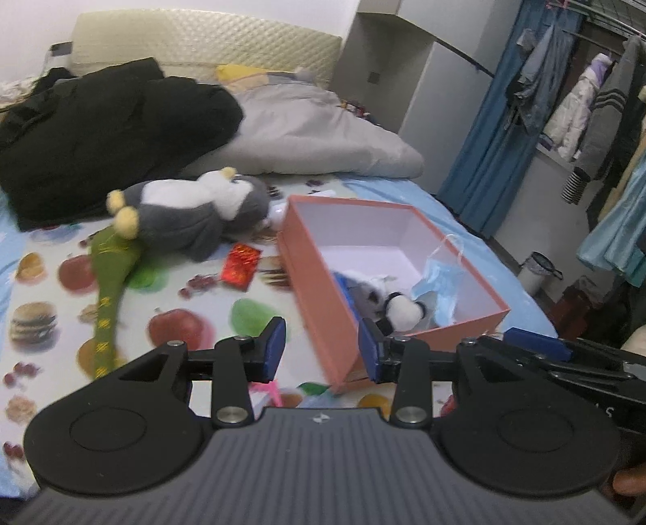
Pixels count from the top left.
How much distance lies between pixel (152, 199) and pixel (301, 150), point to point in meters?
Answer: In the real scene, pixel (152, 199) and pixel (301, 150) are separated by 0.468m, point to point.
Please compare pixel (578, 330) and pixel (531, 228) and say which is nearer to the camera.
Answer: Looking at pixel (578, 330) and pixel (531, 228), what sits nearer the lens is pixel (578, 330).
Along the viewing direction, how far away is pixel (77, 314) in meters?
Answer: Seen from the camera, pixel (77, 314) lies at a depth of 0.349m.
